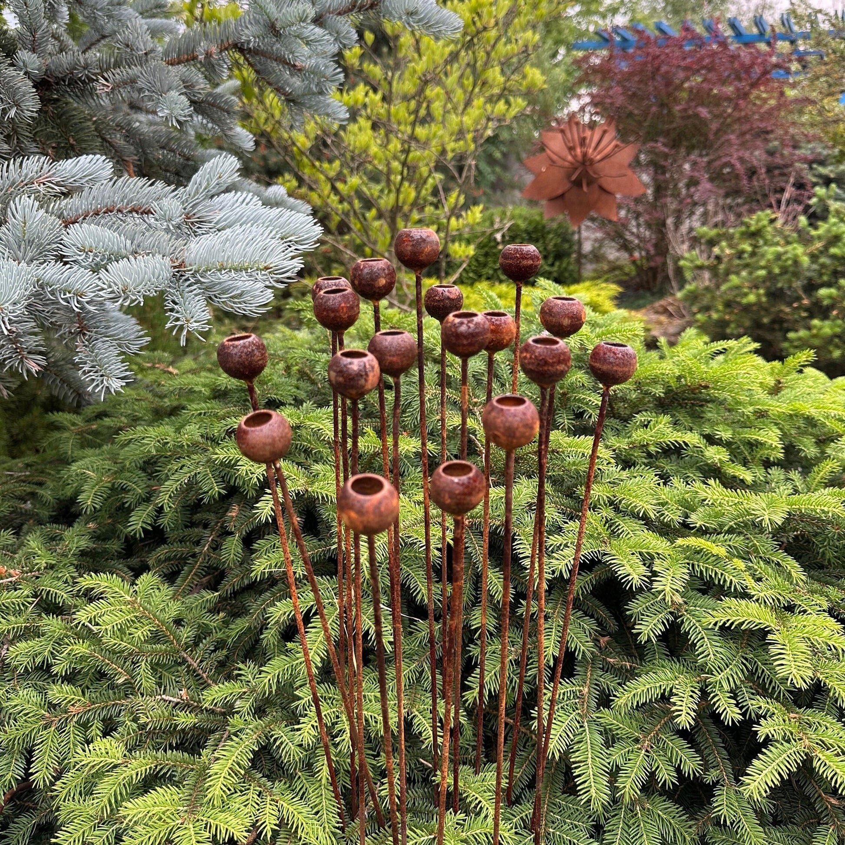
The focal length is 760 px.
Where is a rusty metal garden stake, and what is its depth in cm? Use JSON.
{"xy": [423, 259], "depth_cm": 88.2}
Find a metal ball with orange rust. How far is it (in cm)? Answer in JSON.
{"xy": [368, 503], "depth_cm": 66.5}
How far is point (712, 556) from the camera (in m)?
1.15
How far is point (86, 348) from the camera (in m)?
1.15
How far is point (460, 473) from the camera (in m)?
0.71
